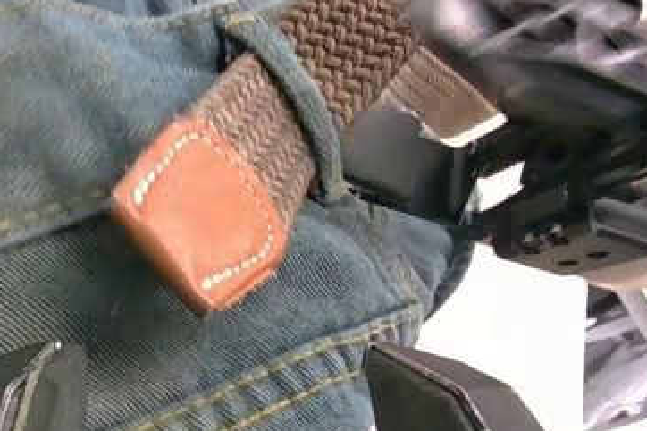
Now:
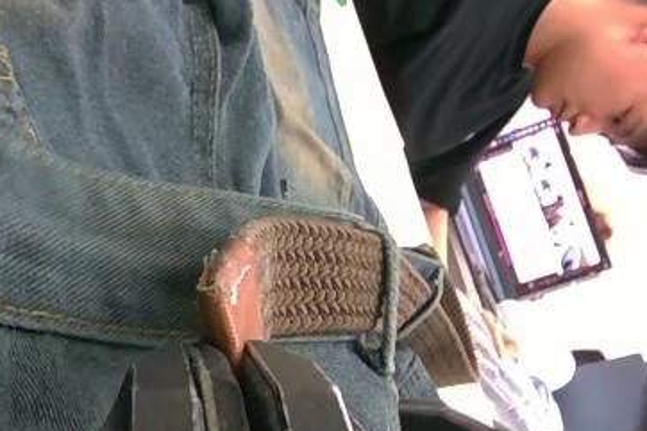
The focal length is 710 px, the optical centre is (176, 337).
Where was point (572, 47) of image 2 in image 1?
out of view
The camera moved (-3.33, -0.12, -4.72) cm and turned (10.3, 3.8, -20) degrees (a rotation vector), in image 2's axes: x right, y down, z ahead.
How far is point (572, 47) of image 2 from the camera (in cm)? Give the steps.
In image 1: out of view, so can't triangulate
Estimated depth ~ 91.7 cm
